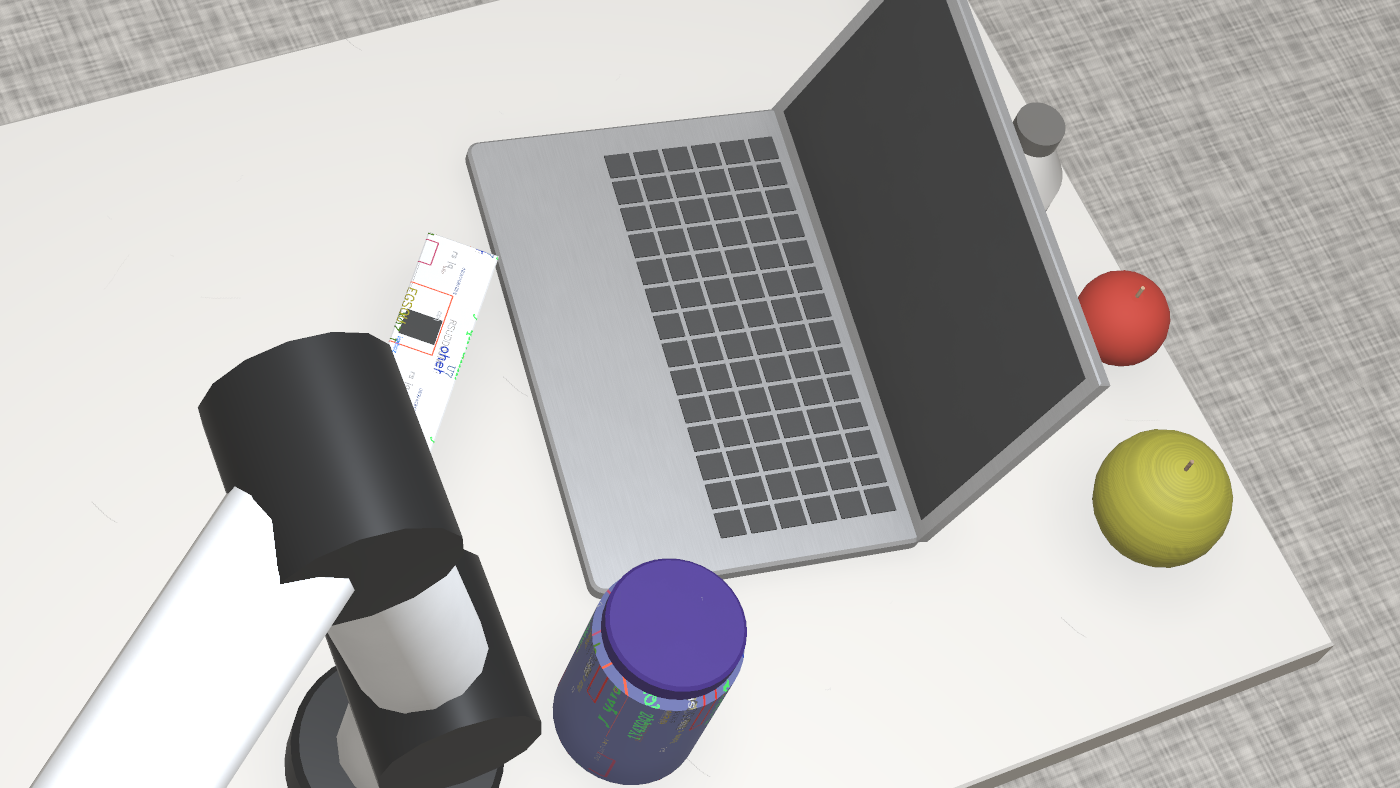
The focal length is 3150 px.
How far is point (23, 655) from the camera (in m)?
1.701
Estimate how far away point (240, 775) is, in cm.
169.7
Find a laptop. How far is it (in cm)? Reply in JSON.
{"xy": [790, 308], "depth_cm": 190.8}
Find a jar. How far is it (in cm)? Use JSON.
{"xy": [650, 671], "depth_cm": 163.7}
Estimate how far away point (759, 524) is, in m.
1.832
